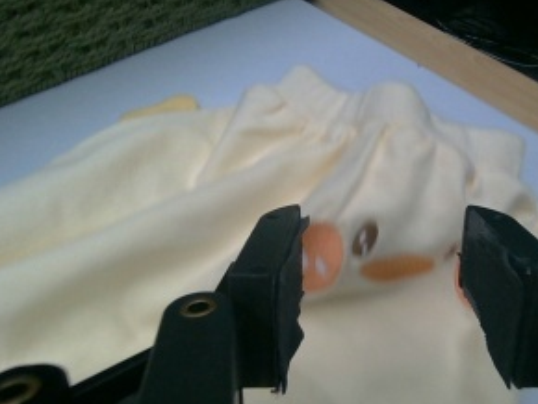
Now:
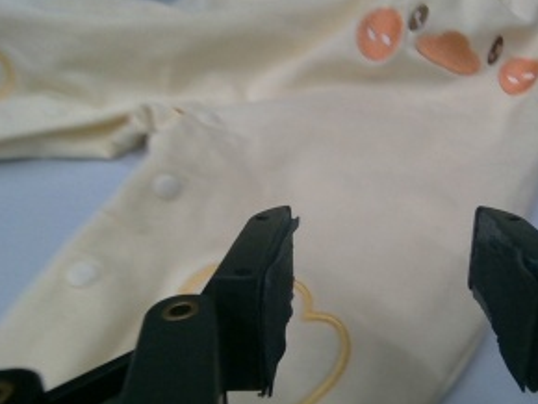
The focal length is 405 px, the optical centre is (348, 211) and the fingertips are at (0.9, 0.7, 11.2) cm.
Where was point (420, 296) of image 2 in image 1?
out of view
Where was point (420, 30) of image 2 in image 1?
[365, 258]
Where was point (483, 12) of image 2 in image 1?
[443, 222]
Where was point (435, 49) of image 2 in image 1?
[382, 271]
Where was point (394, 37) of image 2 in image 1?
[333, 268]
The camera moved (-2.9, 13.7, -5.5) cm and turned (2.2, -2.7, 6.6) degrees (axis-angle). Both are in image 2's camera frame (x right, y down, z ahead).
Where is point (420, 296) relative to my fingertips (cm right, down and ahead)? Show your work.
Match in image 1: out of view, so can't triangulate
Depth ≈ 15.0 cm
Right of the camera = (x - centre x) · depth / focal length = (420 - 348) · 15.0 / 405 = 2.7 cm
Down from the camera = (y - centre y) · depth / focal length = (296 - 211) · 15.0 / 405 = 3.1 cm
From the fingertips = (right, down, depth) - fingertips = (2.7, 3.1, 15.0) - (0.9, 0.7, 11.2) = (1.8, 2.4, 3.8) cm
Between the fingers? no
